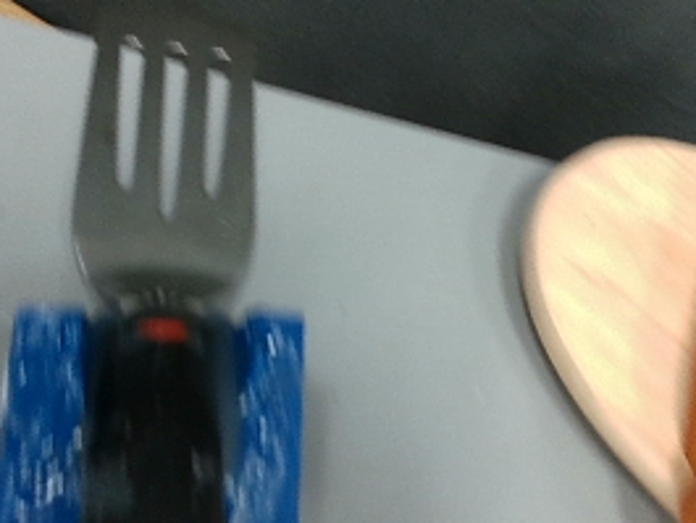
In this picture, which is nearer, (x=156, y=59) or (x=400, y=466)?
(x=400, y=466)

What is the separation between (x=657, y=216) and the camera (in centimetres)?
22.4

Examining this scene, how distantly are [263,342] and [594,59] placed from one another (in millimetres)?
270

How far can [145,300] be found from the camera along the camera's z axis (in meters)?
0.181

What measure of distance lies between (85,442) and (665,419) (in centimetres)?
13.5

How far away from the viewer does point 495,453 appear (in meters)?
0.197

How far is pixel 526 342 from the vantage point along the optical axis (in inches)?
8.37

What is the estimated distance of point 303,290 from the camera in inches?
7.93

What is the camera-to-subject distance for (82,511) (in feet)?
0.412

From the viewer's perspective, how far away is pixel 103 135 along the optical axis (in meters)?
0.205

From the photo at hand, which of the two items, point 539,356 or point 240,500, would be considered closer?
point 240,500

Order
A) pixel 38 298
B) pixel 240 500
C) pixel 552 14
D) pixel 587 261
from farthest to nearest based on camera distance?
pixel 552 14, pixel 587 261, pixel 38 298, pixel 240 500

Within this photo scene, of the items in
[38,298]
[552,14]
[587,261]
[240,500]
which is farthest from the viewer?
[552,14]

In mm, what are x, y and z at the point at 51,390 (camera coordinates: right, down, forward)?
(-47, 21, 131)

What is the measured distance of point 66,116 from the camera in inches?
8.05

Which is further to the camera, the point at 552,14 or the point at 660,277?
the point at 552,14

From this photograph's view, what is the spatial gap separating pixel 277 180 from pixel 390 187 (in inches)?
1.27

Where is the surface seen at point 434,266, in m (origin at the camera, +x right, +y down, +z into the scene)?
(0.023, 0.001, 0.215)

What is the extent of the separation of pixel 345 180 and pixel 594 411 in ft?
0.289

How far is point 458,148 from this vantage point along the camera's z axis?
236 millimetres

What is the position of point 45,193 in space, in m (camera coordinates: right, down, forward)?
(-0.072, -0.016, 0.194)
